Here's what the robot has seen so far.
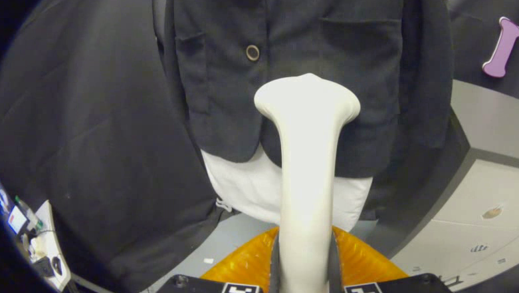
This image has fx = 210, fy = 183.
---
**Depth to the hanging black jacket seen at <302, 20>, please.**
about 20.2 centimeters

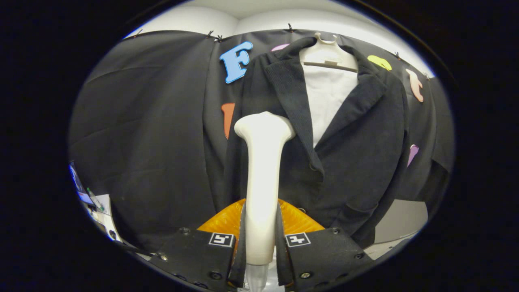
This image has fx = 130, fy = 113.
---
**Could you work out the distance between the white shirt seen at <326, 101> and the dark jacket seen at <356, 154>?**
about 12.7 centimeters

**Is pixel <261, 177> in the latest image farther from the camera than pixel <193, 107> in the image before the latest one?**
no

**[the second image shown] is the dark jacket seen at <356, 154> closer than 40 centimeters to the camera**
yes

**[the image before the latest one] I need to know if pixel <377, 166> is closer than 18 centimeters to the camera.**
no

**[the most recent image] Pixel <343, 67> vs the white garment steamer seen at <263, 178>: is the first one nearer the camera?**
no

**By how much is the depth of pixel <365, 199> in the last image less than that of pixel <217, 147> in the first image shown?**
18.4 centimeters

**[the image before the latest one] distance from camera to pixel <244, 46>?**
about 24.7 centimeters

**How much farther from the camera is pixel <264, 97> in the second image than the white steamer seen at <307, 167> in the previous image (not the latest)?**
12.2 centimeters

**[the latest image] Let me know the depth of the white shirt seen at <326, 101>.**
about 21.3 centimeters

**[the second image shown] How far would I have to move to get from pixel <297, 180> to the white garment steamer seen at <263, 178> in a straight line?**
about 14.4 centimeters

